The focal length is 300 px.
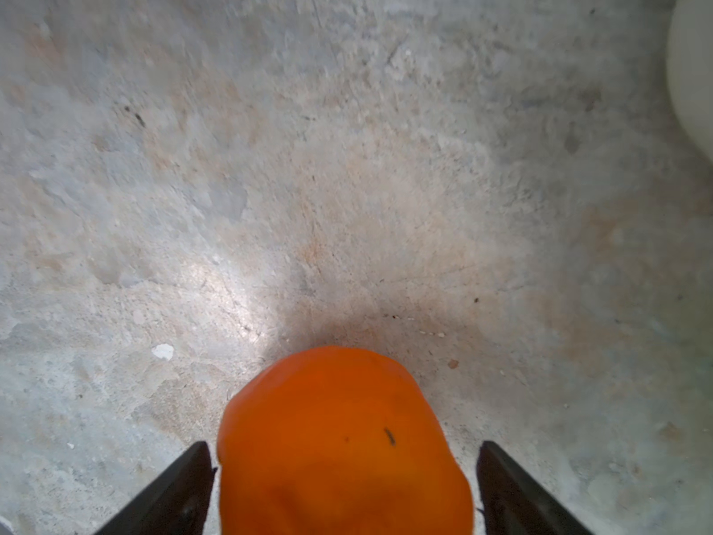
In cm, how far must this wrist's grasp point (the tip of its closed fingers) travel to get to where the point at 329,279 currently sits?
5.7

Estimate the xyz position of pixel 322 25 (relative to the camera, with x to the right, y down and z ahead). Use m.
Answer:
(-0.012, -0.077, 0.106)

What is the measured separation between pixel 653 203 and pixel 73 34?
0.215 m

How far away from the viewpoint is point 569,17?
10.4 cm

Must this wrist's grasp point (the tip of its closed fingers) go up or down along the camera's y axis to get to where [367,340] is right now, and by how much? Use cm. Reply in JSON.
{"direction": "up", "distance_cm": 2.8}

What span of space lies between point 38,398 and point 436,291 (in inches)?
7.14

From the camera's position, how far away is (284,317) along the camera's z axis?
0.120m

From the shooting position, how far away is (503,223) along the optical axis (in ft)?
0.377

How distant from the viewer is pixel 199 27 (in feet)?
0.350

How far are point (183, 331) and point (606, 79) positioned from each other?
0.577 ft

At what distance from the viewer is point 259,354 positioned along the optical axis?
4.81 inches

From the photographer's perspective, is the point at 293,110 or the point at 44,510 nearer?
the point at 293,110

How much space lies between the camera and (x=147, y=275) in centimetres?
11.9

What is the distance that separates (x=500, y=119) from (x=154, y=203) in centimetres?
13.1

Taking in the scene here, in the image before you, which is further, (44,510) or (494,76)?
(44,510)

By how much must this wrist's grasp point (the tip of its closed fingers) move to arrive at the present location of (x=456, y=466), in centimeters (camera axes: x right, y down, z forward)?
(3.2, -0.5, -1.1)

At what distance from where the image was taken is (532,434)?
0.412ft

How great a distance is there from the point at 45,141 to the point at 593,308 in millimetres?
219

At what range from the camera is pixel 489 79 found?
0.108m

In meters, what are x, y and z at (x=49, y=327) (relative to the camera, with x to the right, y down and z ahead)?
(-0.133, 0.024, 0.121)

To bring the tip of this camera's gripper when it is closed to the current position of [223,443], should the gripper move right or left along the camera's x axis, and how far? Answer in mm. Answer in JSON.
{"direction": "left", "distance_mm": 31}

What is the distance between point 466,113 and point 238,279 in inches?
4.02

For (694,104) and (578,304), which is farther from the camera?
(578,304)

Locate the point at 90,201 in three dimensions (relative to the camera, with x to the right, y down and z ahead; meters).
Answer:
(-0.106, -0.025, 0.115)

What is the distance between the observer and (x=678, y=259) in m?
0.116
